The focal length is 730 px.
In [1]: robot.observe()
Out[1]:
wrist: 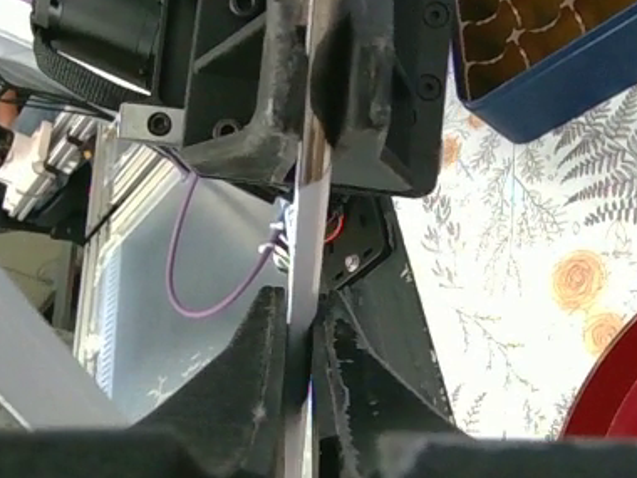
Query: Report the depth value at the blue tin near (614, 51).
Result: 44.3 centimeters
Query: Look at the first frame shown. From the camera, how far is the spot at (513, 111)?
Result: 49.0 centimeters
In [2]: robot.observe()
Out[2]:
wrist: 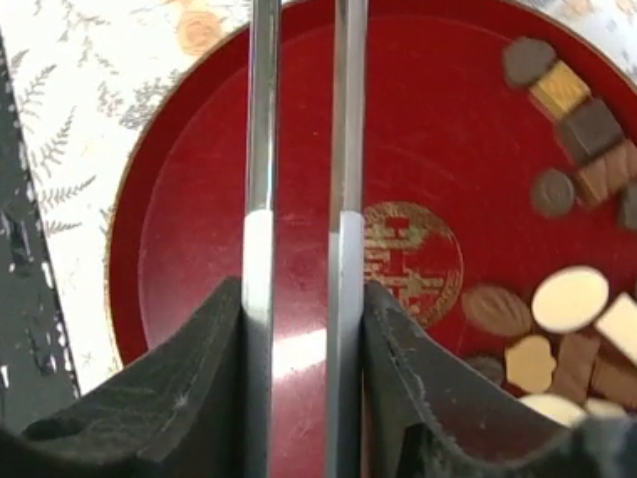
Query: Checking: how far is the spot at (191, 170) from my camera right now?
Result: 40.1 centimeters
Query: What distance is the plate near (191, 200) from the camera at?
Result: 40.0 centimeters
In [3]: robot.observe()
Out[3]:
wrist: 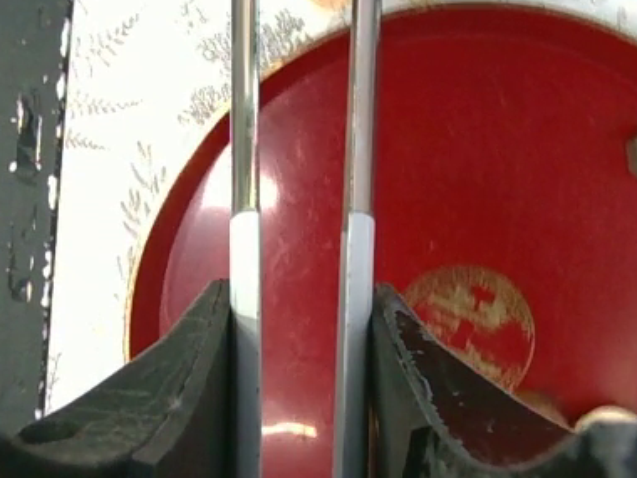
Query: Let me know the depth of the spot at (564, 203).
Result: 33.4 centimeters
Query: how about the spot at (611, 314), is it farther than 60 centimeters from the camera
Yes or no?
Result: no
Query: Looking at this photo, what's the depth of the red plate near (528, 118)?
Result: 32.8 centimeters
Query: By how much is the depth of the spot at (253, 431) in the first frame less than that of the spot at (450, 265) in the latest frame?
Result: 26.3 centimeters
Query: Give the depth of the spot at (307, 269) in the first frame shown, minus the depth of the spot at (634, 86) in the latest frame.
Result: -20.5 centimeters
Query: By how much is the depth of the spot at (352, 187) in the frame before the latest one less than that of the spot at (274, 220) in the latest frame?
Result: 20.8 centimeters
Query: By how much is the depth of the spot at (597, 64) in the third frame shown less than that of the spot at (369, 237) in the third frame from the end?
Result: 28.3 centimeters
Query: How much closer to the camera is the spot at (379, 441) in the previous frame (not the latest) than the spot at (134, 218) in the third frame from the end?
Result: 94.3 centimeters
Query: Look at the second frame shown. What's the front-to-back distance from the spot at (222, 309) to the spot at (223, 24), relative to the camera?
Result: 28.9 centimeters
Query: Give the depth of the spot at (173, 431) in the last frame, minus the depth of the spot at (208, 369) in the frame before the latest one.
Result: -2.2 centimeters
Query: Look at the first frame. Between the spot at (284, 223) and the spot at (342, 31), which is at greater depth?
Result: the spot at (284, 223)
